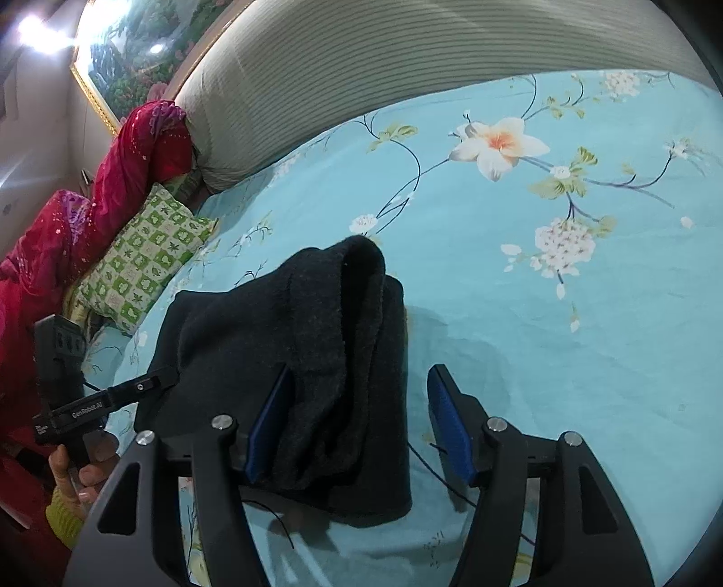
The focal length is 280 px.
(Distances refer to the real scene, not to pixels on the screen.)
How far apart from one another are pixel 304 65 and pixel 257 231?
1.000 feet

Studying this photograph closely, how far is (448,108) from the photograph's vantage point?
0.950 feet

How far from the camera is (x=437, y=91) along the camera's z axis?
0.322m

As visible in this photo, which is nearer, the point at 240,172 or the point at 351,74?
the point at 351,74

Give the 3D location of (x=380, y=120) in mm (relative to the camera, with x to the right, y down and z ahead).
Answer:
(33, -261, 348)

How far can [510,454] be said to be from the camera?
0.059m

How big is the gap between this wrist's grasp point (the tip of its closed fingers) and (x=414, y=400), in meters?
0.034

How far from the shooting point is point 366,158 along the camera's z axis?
0.331 meters

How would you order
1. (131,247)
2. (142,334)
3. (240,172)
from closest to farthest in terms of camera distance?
1. (142,334)
2. (131,247)
3. (240,172)

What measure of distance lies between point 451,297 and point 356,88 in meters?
0.397

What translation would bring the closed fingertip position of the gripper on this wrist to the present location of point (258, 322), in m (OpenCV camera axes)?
(-0.051, -0.025, 0.005)

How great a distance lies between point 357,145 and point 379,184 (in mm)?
107

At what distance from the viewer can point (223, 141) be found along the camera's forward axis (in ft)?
1.766

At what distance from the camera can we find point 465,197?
0.221 metres

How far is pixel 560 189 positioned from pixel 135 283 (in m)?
0.715

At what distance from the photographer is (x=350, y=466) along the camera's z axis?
0.090 meters

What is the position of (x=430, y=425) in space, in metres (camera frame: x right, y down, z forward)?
(0.036, 0.063, 0.125)

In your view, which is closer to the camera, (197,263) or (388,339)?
(388,339)

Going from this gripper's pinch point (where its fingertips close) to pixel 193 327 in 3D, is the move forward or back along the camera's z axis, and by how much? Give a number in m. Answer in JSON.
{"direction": "forward", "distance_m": 0.046}

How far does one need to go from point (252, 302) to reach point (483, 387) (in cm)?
12.5

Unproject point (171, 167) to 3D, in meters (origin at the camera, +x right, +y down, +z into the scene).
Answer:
(-0.474, -0.335, 0.536)

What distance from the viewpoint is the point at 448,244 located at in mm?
200

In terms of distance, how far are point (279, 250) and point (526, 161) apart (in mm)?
290

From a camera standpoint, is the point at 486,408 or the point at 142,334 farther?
the point at 142,334

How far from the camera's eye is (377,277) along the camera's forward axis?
0.421 ft

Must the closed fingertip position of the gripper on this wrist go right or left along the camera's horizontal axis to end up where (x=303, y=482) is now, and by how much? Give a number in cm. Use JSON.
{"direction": "left", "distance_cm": 2.1}

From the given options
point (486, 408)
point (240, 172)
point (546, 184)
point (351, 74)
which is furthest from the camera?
point (240, 172)
